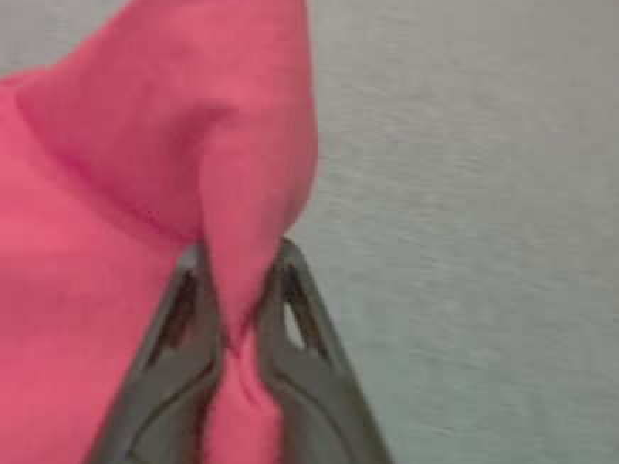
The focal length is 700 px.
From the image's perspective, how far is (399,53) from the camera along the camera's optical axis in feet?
1.026

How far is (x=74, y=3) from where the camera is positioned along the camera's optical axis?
0.257m

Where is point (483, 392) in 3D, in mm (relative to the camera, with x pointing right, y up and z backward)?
(51, -47, -216)

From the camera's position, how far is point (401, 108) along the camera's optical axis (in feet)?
0.938

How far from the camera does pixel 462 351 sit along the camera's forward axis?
0.223 meters

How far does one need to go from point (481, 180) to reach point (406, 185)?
0.036 m

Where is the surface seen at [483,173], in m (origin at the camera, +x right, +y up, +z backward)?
(0.066, 0.023, -0.279)

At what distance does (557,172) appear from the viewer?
29.8 cm

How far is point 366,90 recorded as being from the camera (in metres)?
0.285

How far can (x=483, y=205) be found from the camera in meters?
0.268

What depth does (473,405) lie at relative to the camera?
0.696 ft

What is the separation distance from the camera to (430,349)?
0.219m

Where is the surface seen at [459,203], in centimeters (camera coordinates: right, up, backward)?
(5.4, 1.1, -26.3)
